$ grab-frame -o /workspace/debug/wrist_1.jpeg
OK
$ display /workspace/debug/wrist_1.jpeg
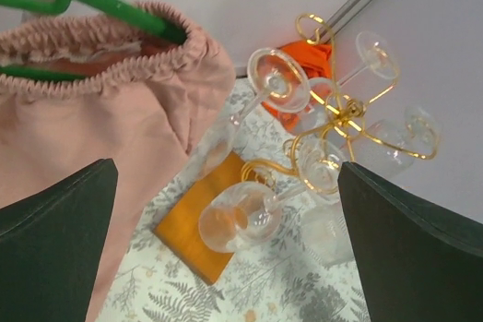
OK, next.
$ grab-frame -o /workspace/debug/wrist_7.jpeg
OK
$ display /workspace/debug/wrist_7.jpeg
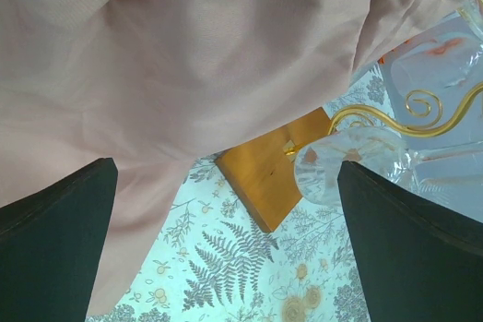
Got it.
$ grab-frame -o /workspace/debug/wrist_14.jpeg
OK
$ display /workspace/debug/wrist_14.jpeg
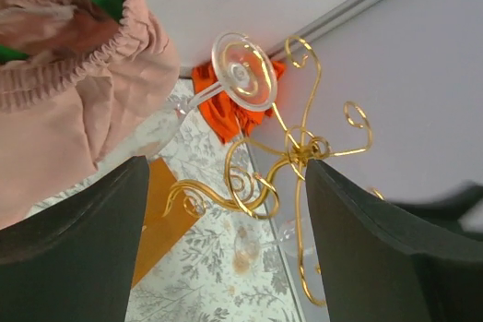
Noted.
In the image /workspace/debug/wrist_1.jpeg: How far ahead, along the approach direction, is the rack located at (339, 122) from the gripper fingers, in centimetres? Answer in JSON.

{"result_cm": 19.0}

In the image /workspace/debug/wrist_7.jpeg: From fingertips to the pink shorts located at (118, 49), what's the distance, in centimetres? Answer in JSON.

{"result_cm": 10.8}

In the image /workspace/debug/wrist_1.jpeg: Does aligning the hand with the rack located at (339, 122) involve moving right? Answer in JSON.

{"result": true}

